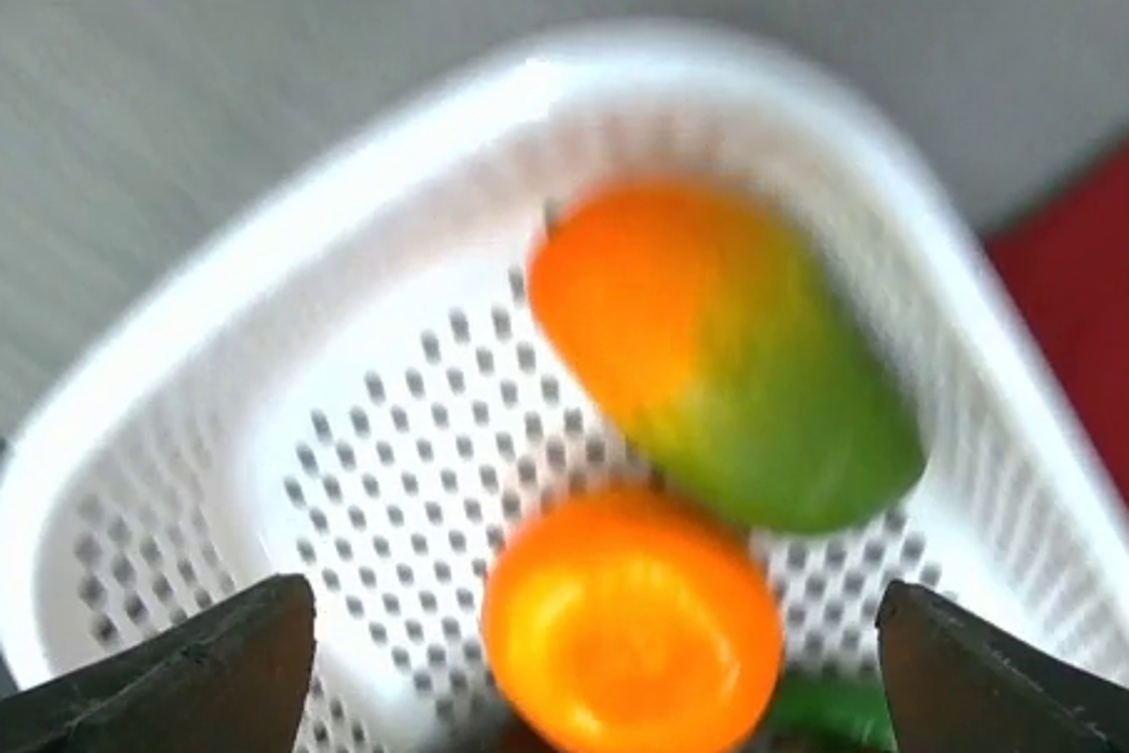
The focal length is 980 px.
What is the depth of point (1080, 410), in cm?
27.2
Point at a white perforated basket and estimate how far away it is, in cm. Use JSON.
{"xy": [337, 405], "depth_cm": 29.1}
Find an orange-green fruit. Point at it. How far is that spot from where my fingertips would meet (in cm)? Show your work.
Where the fingertips would meet: at (591, 598), depth ≈ 14.9 cm
Orange-green fruit: at (686, 305), depth ≈ 21.7 cm
Forward = object depth - fingertip depth = 21.7 - 14.9 = 6.8 cm
Right of the fingertips ≈ 2.0 cm
Down from the fingertips ≈ -5.7 cm
Total distance = sqrt(forward^2 + right^2 + down^2) = sqrt(6.8^2 + 2.0^2 + (-5.7)^2) = 9.1 cm
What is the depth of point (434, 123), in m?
0.181
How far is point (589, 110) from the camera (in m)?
0.182
